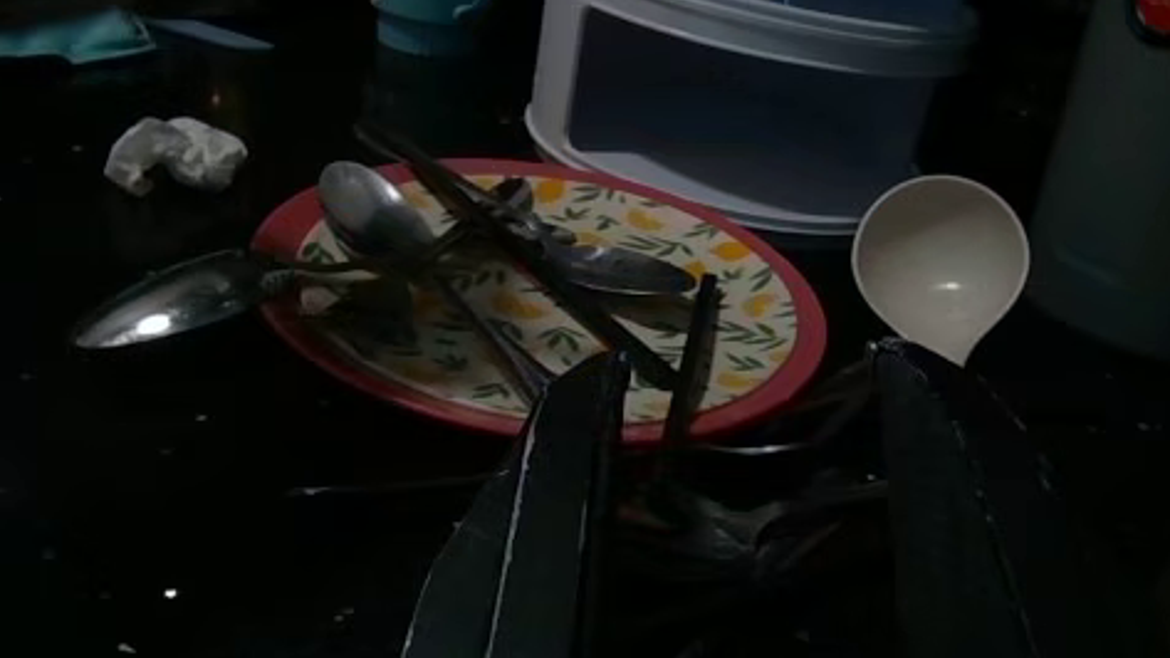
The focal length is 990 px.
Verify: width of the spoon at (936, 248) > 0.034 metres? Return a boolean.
true
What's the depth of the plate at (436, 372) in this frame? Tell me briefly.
0.318 metres or so.
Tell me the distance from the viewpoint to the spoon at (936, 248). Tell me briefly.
0.422 metres.
